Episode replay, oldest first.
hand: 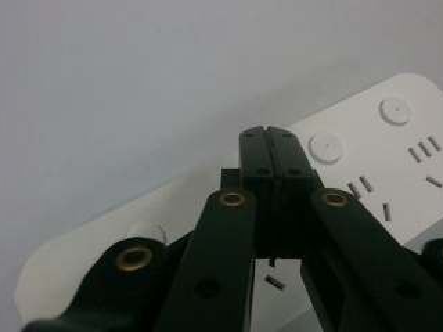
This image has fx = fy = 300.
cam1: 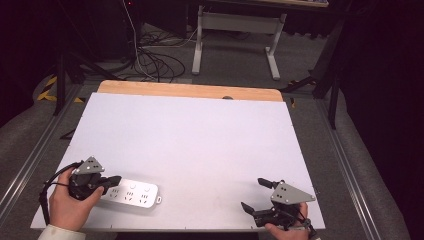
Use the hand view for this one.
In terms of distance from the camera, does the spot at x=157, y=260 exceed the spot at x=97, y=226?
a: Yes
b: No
b
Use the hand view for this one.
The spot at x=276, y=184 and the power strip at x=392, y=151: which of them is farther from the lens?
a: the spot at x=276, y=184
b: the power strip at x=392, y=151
b
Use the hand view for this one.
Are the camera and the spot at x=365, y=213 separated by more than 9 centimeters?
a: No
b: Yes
a
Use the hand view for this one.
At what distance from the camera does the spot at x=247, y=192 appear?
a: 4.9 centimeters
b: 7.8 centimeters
b
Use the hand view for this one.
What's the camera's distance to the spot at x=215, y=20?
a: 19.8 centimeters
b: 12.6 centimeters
a
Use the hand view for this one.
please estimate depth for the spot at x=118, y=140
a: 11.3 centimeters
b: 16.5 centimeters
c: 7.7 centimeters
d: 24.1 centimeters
b
